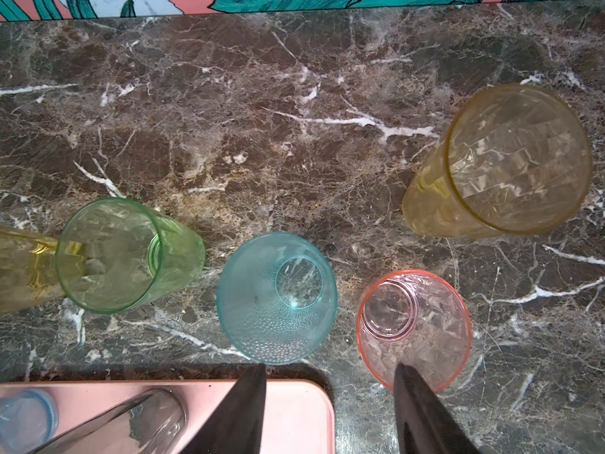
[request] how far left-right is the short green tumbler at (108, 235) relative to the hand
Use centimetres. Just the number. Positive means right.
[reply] -19.2
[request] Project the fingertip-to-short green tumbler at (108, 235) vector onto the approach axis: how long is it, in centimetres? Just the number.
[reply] 14.2
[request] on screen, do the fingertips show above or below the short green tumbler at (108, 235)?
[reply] below
